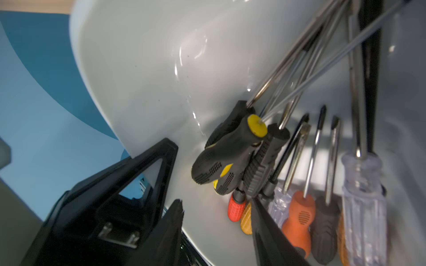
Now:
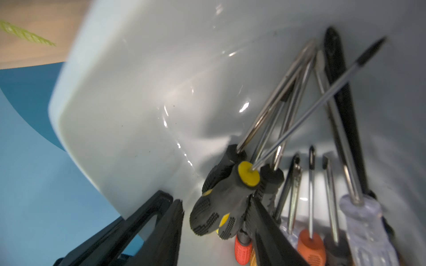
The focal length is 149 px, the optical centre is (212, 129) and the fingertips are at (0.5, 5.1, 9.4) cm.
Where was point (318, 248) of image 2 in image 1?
[309, 206]
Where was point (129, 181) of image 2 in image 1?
[140, 123]
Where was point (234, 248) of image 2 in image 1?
[228, 206]
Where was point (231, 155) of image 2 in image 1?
[241, 109]
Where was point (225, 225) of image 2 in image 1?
[224, 178]
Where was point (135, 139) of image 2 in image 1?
[149, 84]
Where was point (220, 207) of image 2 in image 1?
[223, 157]
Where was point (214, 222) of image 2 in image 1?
[217, 171]
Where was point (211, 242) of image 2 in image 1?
[209, 194]
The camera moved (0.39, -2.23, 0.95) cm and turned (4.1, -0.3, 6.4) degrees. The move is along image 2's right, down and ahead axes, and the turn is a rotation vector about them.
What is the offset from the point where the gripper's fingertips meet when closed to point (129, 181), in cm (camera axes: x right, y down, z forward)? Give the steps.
In image 1: (140, 123)
Lens distortion: small, but non-square pixels can throw off triangulation
Depth by eye ≈ 9.7 cm
Right of the camera ≈ -5.4 cm
Down from the camera ≈ 3.2 cm
Offset = (right, down, depth) - fingertips = (-5.4, 3.2, 9.7) - (0.5, 5.1, 9.4) = (-5.9, -1.9, 0.3) cm
If I closed now, would that point be between the fingertips? no
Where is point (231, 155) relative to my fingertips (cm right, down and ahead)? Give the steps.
In image 1: (241, 109)
Lens distortion: small, but non-square pixels can throw off triangulation
Depth by eye ≈ 10.6 cm
Right of the camera ≈ 1.4 cm
Down from the camera ≈ 1.7 cm
Offset = (right, down, depth) - fingertips = (1.4, 1.7, 10.6) - (0.5, 5.1, 9.4) = (0.9, -3.4, 1.2) cm
If I closed now, would that point be between the fingertips? no
